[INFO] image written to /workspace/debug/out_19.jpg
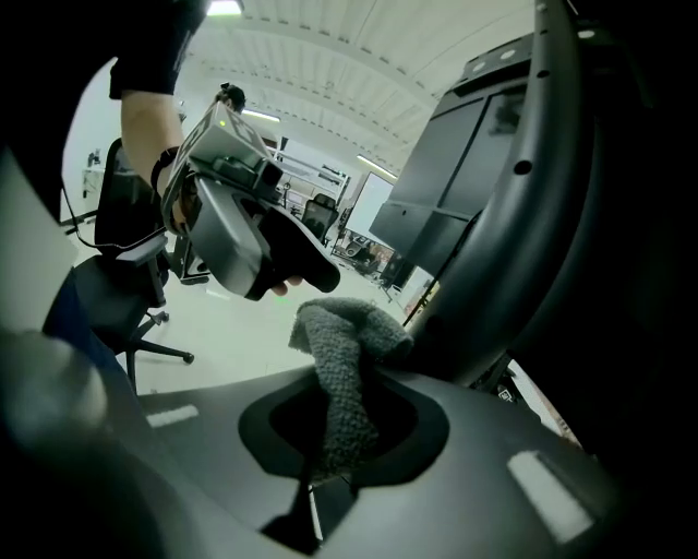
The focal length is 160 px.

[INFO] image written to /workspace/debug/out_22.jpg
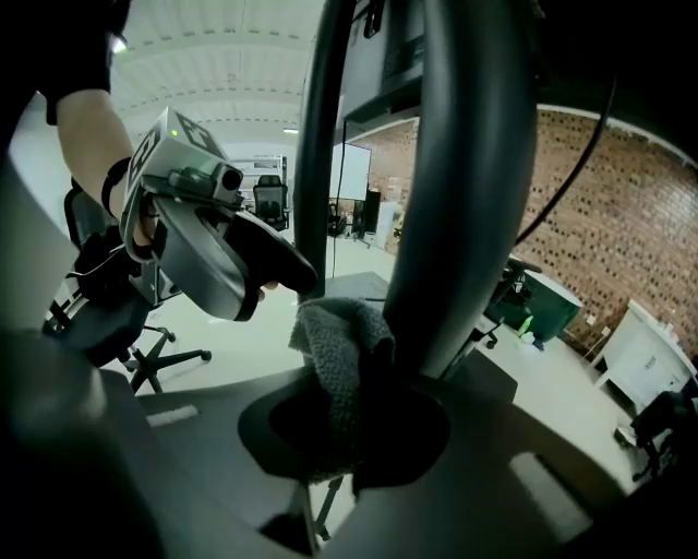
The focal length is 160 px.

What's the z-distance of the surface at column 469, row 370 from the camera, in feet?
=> About 0.8 feet.
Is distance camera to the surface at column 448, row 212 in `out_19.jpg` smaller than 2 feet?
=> Yes.
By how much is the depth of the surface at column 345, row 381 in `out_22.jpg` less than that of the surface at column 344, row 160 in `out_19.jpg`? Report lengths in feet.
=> 13.0 feet.
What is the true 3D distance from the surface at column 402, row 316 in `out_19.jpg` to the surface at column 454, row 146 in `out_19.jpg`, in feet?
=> About 8.6 feet.
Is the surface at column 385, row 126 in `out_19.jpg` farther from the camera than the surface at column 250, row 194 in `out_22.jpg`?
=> No.
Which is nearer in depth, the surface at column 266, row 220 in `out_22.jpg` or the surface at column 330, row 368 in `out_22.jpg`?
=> The surface at column 330, row 368 in `out_22.jpg`.
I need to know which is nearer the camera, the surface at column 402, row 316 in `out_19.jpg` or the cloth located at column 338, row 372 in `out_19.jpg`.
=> The cloth located at column 338, row 372 in `out_19.jpg`.
